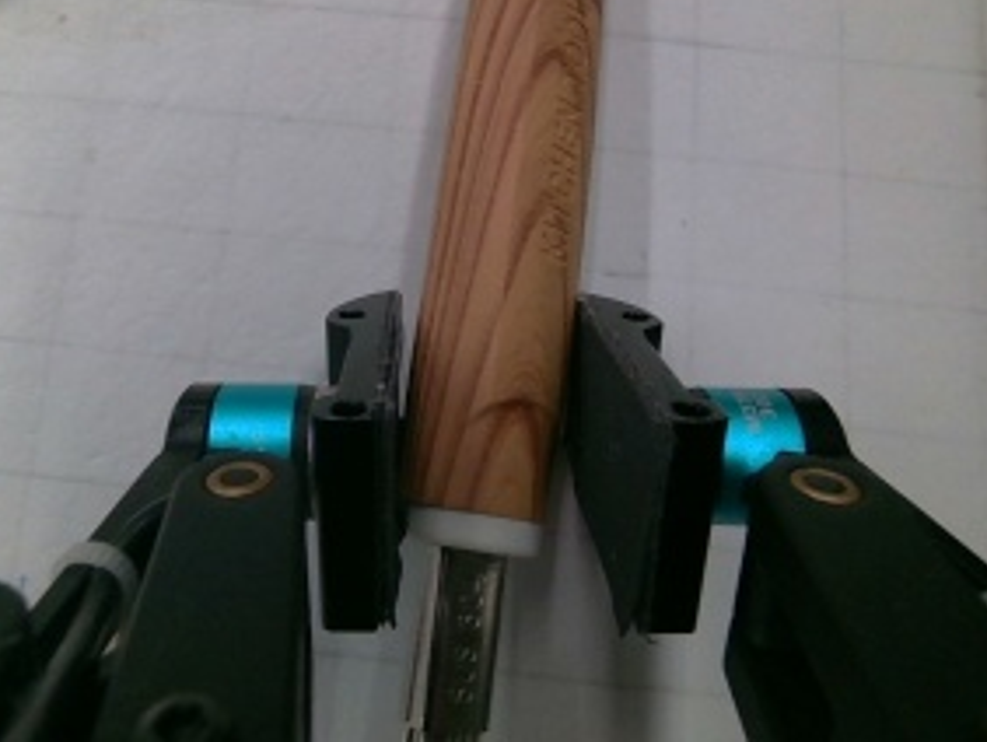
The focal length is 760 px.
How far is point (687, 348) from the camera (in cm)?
11.3
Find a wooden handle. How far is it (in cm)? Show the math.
Pixel: (512, 190)
Edge pixels: (443, 195), (582, 214)
Span in pixels = √((582 − 443)² + (214 − 195)²) = 140 px
Real span ≈ 1.7 cm
Distance from the camera = focal length × real span ÷ span in pixels = 760 × 1.7 ÷ 140 = 9.2 cm
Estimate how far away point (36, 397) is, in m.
0.111
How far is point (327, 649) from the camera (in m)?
0.103
